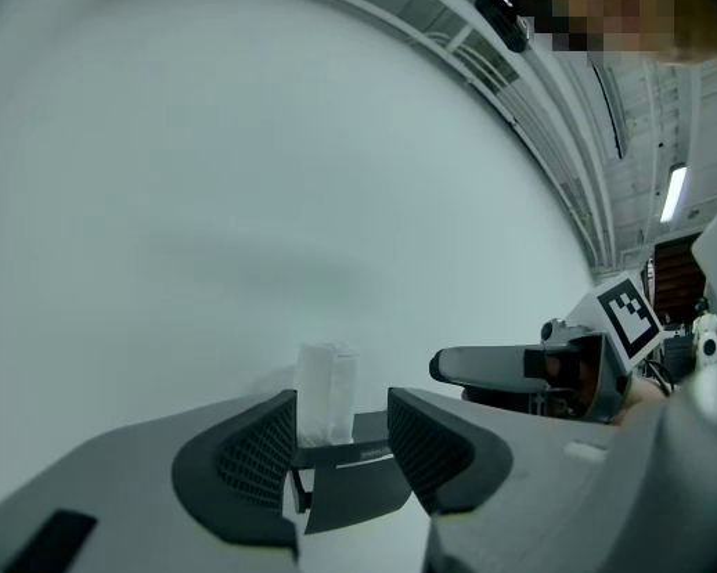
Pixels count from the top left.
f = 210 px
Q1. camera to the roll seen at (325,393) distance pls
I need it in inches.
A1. Roughly 7.3 inches from the viewpoint.

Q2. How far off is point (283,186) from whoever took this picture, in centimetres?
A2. Close to 28.8 centimetres.

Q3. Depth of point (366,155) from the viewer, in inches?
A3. Its depth is about 15.0 inches.

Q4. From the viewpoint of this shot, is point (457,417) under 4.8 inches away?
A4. Yes.

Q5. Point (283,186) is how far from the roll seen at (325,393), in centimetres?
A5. Roughly 28.8 centimetres in a straight line.

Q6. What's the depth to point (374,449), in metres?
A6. The camera is 0.191 metres from point (374,449).

